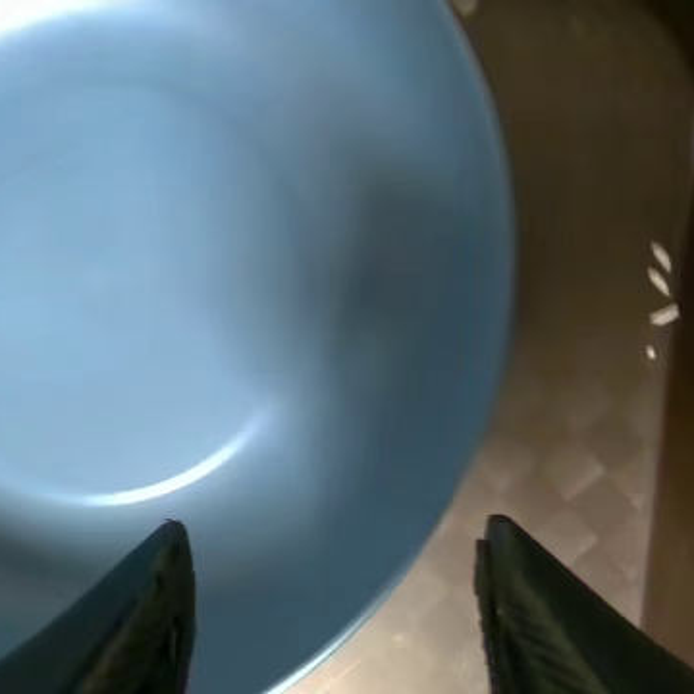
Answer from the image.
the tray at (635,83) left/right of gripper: right
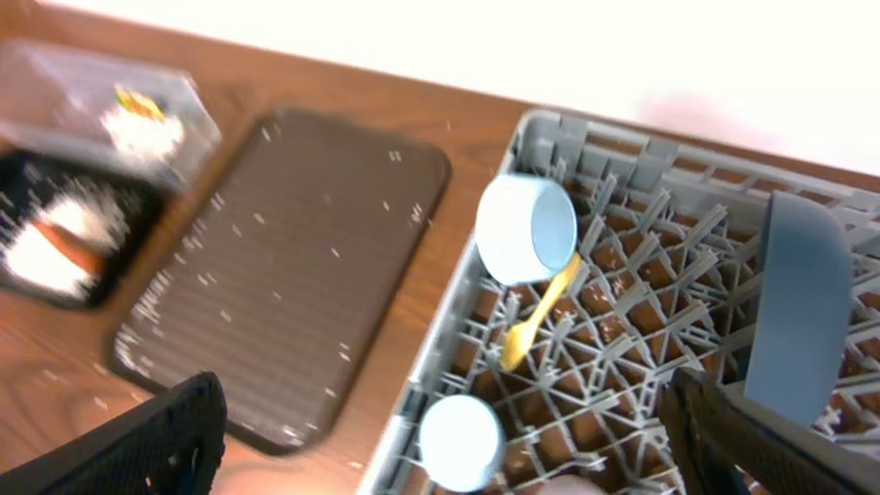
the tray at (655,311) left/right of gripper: right
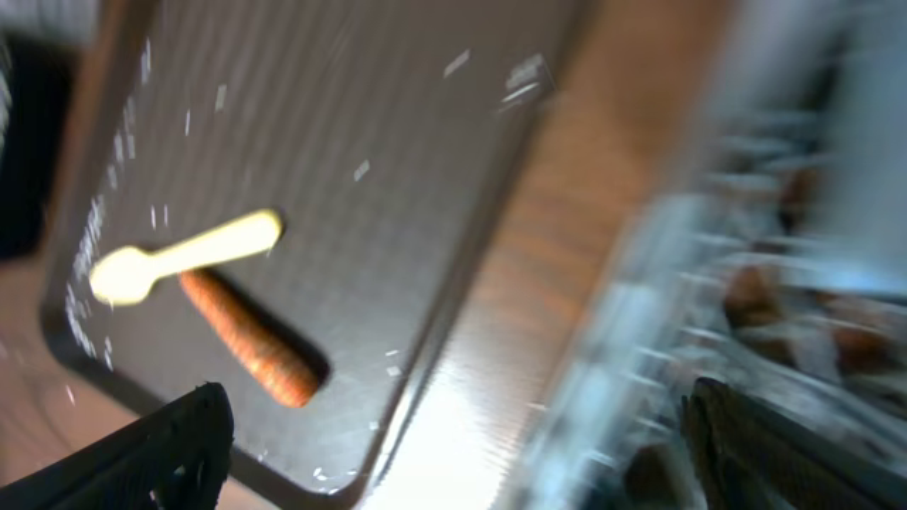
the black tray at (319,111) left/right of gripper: left
